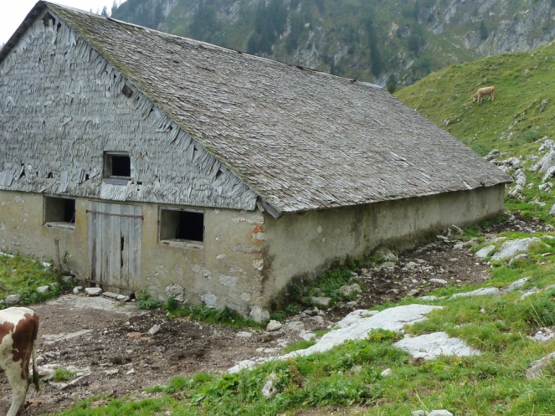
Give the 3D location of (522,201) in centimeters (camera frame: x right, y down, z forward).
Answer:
(992, -28, 2182)

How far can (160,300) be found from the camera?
10.7 metres

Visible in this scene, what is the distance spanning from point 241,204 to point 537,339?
5.21 meters

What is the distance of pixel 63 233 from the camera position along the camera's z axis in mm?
12257

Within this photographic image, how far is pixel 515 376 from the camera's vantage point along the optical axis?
16.5 feet

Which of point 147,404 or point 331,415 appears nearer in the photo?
point 331,415

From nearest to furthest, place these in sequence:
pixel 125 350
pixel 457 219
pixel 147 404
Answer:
1. pixel 147 404
2. pixel 125 350
3. pixel 457 219

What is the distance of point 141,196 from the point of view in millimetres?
10878

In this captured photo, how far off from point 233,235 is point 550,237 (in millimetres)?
8227

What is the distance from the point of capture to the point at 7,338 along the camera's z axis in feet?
19.3

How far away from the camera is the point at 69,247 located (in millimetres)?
12177

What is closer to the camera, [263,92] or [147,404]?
[147,404]

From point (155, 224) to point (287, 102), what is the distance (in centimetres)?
642

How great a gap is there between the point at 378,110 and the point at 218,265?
42.3 ft

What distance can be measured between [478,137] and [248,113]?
858 inches

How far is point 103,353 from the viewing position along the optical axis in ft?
27.1

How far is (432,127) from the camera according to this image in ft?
74.1

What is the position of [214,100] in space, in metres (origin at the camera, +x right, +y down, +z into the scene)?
(-1.55, -2.65, 12.26)

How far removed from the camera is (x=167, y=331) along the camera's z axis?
9.34 meters

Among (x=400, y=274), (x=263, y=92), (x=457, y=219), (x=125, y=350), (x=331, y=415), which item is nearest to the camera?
(x=331, y=415)

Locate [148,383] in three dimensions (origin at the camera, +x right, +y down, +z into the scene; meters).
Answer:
(-1.84, 2.50, 7.05)

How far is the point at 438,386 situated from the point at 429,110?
33518 mm
